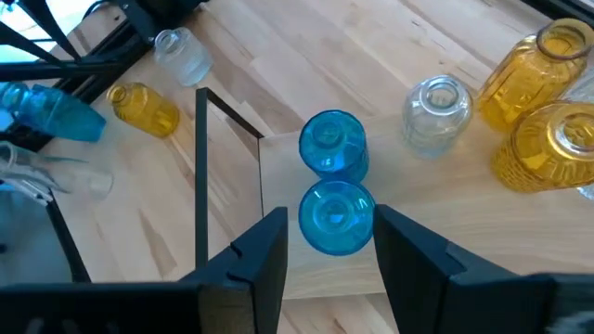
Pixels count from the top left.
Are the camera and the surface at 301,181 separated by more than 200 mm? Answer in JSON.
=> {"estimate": true}
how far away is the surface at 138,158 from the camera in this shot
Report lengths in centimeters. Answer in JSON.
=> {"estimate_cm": 49.0}
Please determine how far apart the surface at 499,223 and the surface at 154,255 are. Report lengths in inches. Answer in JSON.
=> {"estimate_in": 17.5}
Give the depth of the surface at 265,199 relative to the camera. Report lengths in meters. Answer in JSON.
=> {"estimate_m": 0.371}
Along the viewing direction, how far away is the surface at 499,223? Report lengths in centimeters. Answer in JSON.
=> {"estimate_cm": 30.2}
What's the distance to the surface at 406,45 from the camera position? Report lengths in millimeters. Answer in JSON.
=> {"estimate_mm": 422}
